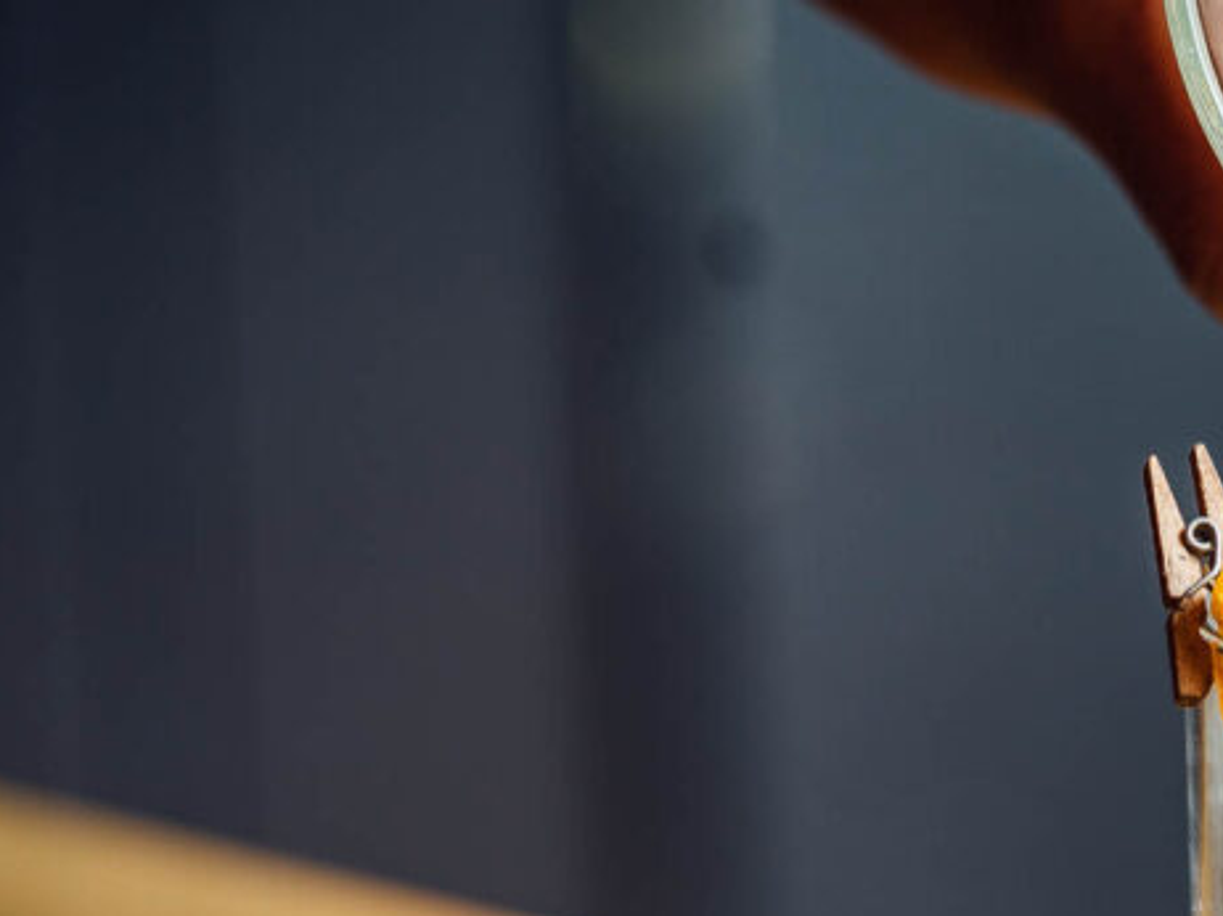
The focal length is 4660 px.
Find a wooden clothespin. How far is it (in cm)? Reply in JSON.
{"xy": [1192, 565], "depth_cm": 48.6}
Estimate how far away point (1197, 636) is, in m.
0.48
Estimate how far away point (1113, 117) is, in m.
0.56
